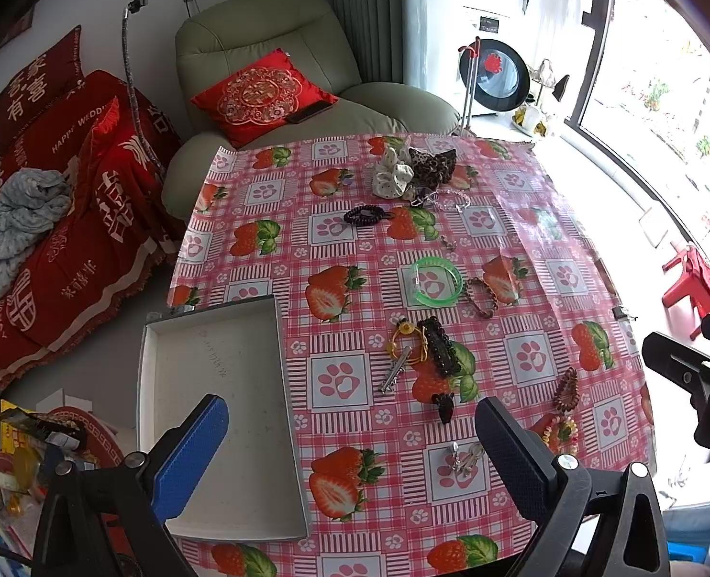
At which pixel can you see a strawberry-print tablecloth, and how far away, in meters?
(342, 383), 0.333 meters

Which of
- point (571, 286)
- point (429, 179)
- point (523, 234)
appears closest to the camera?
point (571, 286)

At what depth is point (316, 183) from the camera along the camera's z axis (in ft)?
1.75

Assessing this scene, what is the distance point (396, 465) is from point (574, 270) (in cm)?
42.4

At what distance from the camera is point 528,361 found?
1.081 feet

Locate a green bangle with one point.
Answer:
[438,280]

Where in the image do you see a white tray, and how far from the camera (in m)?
(244, 432), 0.299 m

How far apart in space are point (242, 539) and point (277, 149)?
717 millimetres

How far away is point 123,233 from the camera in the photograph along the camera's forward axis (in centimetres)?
78.1

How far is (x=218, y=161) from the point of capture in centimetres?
57.7

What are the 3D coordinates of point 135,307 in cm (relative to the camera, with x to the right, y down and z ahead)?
(-95.7, 6.1, 102.7)

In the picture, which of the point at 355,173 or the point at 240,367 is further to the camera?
the point at 355,173

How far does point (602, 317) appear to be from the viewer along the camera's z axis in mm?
356

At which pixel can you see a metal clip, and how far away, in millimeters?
[396, 368], 331 millimeters

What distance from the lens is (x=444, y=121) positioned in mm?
821

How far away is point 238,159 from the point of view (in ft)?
1.99

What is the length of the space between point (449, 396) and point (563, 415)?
0.17 m

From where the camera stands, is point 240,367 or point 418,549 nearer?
point 418,549

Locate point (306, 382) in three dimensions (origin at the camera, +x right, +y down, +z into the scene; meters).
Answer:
(-0.057, 0.112, 0.335)

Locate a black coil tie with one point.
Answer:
(364, 216)

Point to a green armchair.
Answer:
(327, 53)

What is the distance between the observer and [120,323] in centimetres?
99.1

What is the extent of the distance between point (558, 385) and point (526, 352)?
0.07 meters
